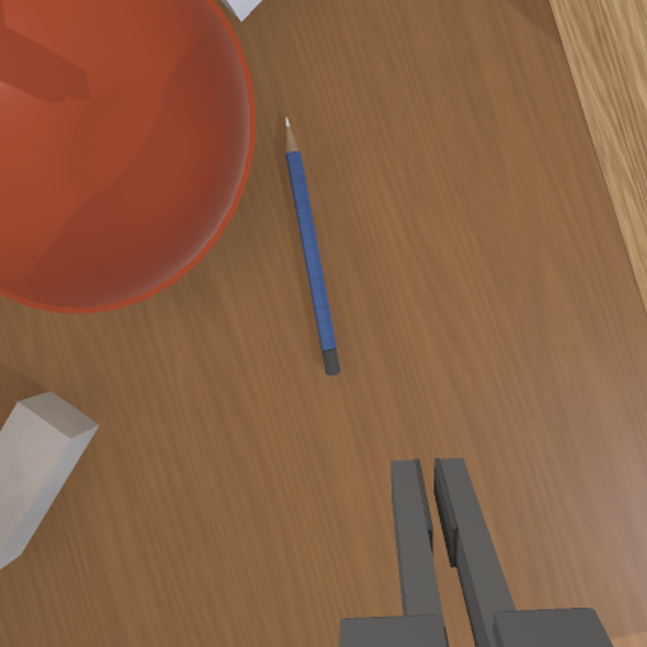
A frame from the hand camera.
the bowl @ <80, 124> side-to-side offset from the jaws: Left 17.8 cm.
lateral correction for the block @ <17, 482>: Left.
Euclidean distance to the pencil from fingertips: 15.5 cm.
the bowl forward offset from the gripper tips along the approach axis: 18.7 cm.
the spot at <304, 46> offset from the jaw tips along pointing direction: 18.7 cm.
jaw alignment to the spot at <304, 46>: Left 4.6 cm; up 13.8 cm.
